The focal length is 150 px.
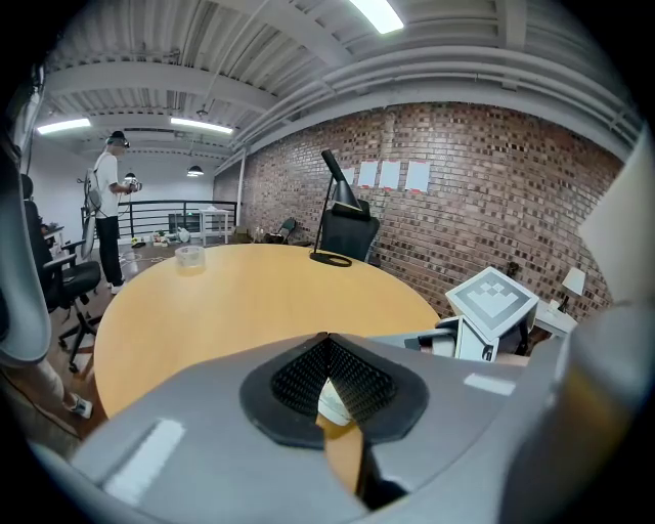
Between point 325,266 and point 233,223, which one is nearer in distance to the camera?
point 325,266

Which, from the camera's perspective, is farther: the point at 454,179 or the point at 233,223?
the point at 233,223

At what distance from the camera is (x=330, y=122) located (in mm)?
1874

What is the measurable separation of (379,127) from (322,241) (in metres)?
1.538

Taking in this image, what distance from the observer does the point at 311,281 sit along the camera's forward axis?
523 millimetres

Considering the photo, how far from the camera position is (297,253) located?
2.701 feet

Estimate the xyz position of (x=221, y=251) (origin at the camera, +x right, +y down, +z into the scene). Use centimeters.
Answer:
(-50.7, -4.1, 66.6)

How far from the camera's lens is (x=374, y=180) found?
5.269 feet

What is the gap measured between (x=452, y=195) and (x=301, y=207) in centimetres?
209.1

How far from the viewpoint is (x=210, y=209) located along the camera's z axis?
2872mm

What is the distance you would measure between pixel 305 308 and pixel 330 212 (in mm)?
1205

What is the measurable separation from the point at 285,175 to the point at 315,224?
131.8 centimetres

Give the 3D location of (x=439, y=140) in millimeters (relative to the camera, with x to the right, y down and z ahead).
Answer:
(1104, -1160, 1071)

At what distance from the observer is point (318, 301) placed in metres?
0.414

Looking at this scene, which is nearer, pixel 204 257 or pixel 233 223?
pixel 204 257

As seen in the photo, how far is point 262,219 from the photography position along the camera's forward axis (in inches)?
133.87

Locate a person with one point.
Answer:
(107, 204)

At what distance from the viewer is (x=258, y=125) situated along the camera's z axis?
2483 mm
